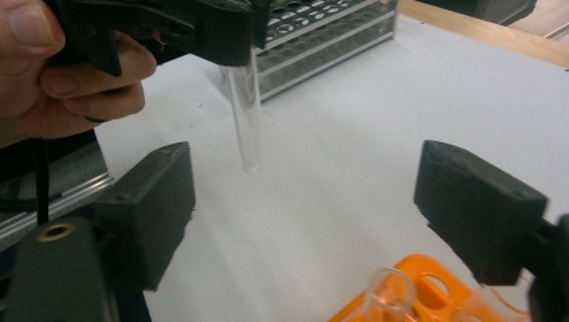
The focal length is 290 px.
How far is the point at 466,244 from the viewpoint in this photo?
0.260ft

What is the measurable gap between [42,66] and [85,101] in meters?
0.026

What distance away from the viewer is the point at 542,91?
318 millimetres

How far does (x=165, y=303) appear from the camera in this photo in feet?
0.715

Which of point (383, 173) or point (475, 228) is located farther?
point (383, 173)

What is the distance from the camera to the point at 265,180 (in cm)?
28.4

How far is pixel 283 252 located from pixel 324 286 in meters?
0.040

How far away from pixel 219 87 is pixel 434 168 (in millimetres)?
357

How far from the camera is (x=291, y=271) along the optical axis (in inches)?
8.74

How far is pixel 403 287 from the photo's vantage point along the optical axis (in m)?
0.153

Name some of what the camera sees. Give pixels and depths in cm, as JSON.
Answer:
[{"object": "orange rack", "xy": [430, 298], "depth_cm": 15.6}, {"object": "metal rack", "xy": [322, 31], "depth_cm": 36.7}]

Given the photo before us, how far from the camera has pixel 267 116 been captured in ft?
1.143

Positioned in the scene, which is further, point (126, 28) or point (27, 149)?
point (27, 149)

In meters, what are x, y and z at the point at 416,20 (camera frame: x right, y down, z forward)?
(0.212, -0.224, 0.464)

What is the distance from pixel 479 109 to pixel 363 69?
14.7cm

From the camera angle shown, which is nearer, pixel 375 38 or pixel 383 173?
pixel 383 173

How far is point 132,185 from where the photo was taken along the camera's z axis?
70mm

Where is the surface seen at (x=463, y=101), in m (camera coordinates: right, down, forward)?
(0.201, -0.066, 0.324)
